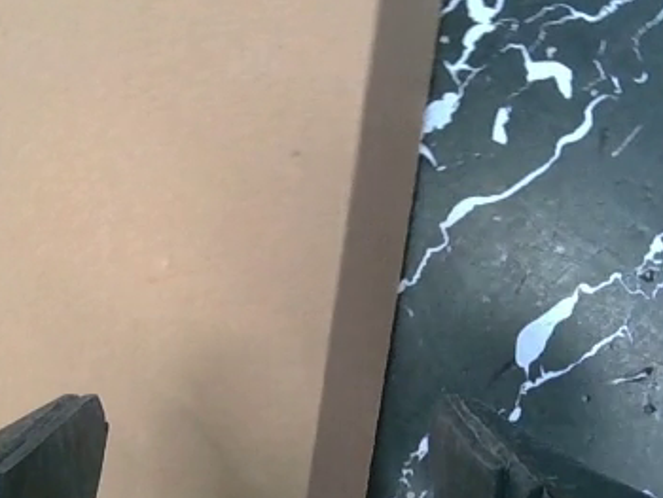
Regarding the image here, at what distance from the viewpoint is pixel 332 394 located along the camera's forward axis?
18.6 cm

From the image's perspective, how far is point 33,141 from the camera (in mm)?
207

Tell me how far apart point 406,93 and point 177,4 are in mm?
67

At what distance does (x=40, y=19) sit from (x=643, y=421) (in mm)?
205

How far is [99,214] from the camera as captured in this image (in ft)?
0.647

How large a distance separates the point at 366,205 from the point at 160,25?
0.073m

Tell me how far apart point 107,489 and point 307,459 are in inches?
2.15

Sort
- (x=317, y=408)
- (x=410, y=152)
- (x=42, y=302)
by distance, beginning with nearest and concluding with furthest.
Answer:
(x=317, y=408)
(x=42, y=302)
(x=410, y=152)

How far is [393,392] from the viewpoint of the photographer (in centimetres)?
23.4

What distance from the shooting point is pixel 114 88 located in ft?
0.664

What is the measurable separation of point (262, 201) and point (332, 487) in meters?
0.077

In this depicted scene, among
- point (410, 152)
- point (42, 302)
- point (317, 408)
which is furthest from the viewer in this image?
point (410, 152)

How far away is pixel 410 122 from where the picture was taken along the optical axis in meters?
0.225

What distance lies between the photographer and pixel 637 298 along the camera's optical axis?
0.219 m

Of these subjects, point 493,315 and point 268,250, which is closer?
point 268,250

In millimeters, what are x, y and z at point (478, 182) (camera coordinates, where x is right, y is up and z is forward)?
(45, 20, 235)

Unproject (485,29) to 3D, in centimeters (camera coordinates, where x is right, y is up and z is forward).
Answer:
(4.7, 6.7, 24.0)

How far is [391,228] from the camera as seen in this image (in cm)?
21.6

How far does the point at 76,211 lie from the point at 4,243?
25mm

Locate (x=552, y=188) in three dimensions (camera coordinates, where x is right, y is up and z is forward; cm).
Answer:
(6.6, 1.8, 22.9)

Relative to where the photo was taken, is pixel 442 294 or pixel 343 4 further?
pixel 442 294

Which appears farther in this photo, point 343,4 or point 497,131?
point 497,131

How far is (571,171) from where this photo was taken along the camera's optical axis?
22.8cm
